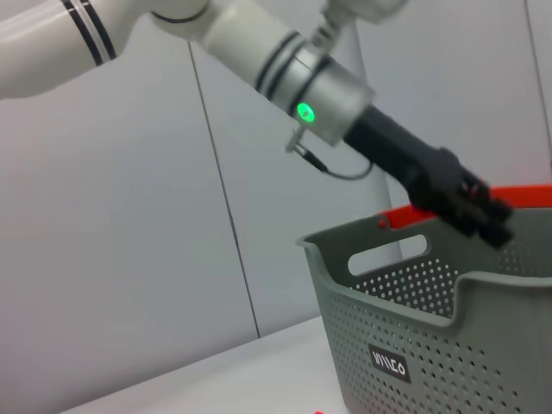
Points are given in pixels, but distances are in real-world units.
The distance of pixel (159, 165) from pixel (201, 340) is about 11.8 in.
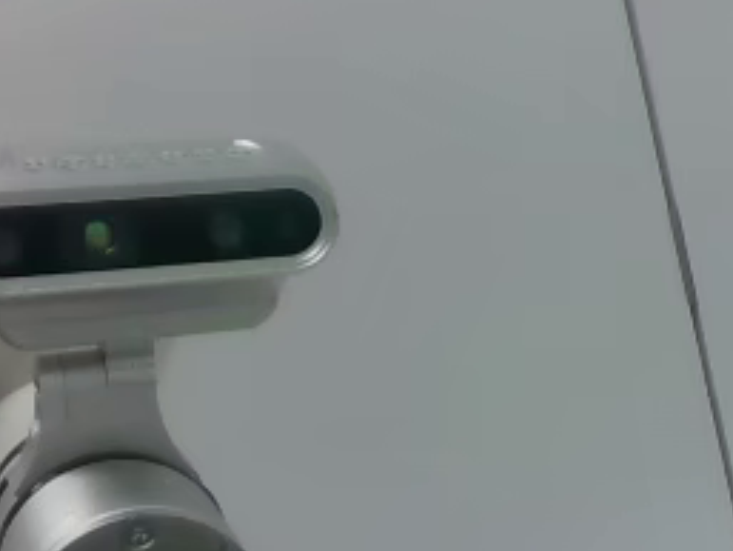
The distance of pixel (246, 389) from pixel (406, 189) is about 4.7 in.
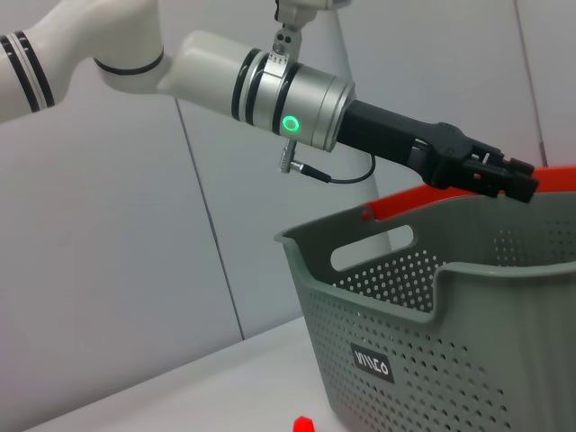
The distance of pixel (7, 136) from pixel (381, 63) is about 21.2 in.
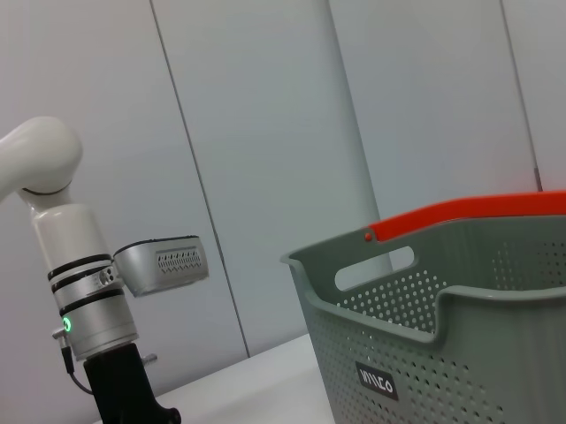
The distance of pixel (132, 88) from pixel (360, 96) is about 14.5 in.
